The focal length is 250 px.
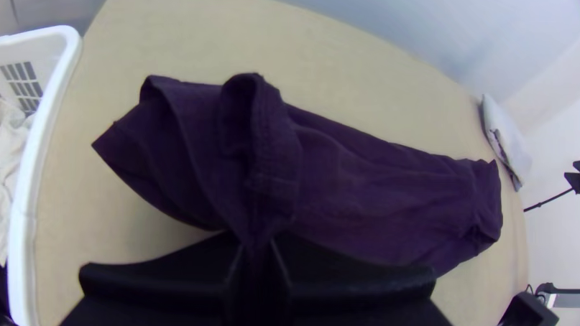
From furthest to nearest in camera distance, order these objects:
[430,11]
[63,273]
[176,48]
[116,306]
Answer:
1. [430,11]
2. [176,48]
3. [63,273]
4. [116,306]

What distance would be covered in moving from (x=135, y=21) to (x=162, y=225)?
250 millimetres

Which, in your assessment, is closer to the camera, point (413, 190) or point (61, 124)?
point (61, 124)

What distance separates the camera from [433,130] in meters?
0.391

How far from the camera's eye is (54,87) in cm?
14.7

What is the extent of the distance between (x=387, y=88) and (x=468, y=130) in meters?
0.306

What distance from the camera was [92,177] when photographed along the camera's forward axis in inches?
6.03

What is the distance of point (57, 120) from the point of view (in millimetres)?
151

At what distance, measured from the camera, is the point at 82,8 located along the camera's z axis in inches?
12.62

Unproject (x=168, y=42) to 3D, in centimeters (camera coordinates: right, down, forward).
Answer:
(-13.3, -13.8, 23.2)

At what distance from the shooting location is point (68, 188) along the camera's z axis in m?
0.140

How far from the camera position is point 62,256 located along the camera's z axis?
11.9 cm

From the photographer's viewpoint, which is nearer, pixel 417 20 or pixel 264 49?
pixel 264 49

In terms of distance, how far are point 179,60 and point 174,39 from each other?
3.7cm

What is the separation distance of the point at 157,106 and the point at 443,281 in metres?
0.382

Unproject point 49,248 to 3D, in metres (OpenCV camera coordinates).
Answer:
(-0.184, 0.068, 0.115)

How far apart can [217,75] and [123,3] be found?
193 mm

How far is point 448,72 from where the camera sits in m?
0.716

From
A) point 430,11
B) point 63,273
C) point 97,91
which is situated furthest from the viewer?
point 430,11

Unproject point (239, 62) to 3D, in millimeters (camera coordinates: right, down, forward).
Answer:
(-54, -113, 259)

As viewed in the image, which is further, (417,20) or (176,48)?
(417,20)

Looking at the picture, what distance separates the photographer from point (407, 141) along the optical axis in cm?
33.4

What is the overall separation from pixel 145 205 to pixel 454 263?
1.270ft
